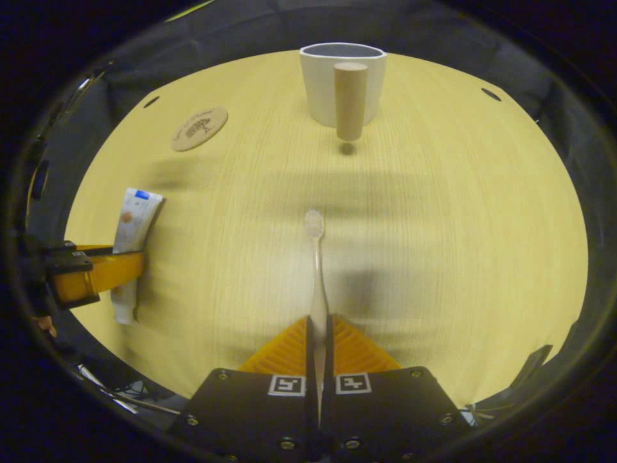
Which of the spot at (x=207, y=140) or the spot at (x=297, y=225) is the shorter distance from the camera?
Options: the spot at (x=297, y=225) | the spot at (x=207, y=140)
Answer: the spot at (x=297, y=225)
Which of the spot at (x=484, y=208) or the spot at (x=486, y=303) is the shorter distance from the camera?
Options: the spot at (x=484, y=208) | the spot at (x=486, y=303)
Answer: the spot at (x=486, y=303)
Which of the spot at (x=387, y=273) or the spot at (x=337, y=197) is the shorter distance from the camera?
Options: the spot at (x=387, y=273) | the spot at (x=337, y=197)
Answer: the spot at (x=387, y=273)
